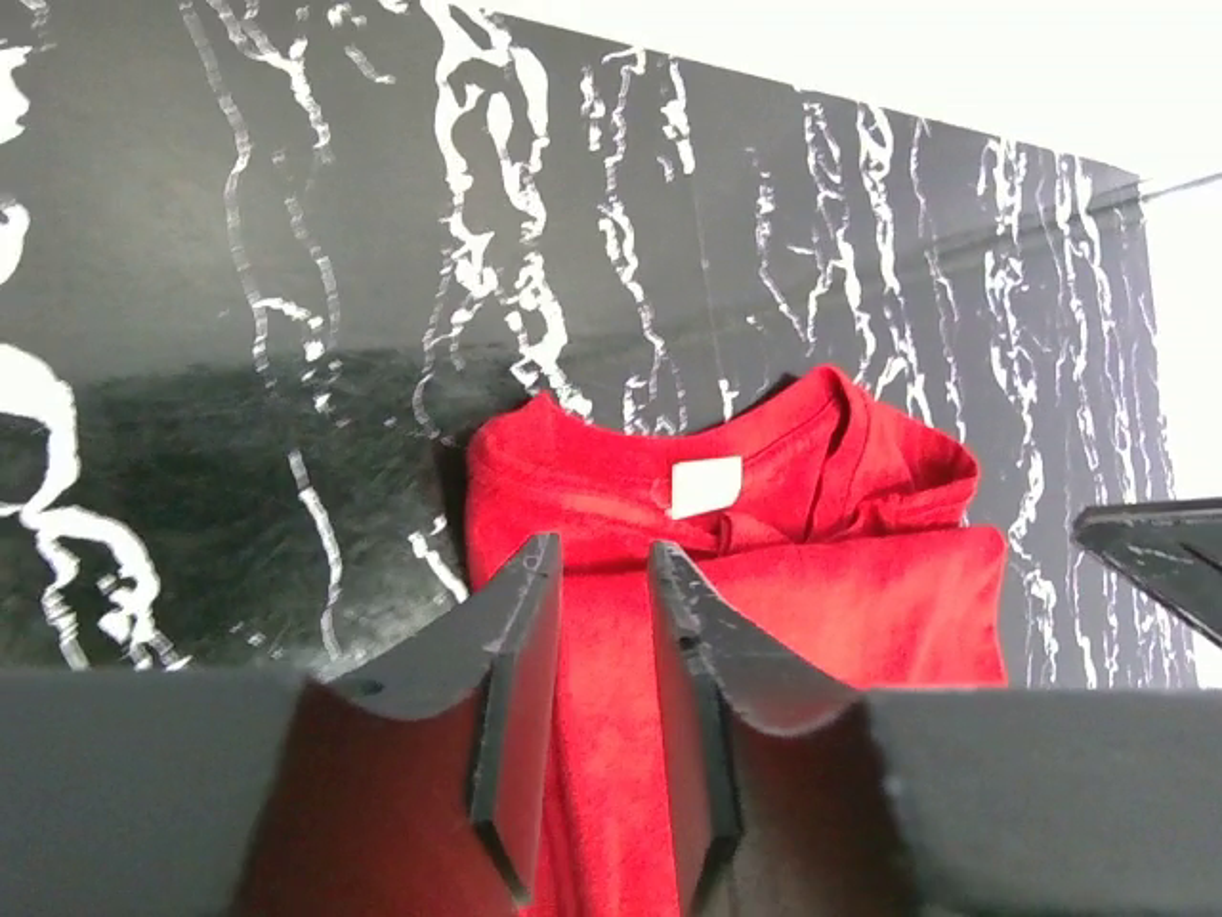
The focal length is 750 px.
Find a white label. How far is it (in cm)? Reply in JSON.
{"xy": [707, 486], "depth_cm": 26.5}
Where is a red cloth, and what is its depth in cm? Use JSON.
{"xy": [842, 549], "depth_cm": 29.1}
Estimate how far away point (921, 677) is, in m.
0.308
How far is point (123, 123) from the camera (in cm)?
17.0
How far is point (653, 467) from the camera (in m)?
0.253
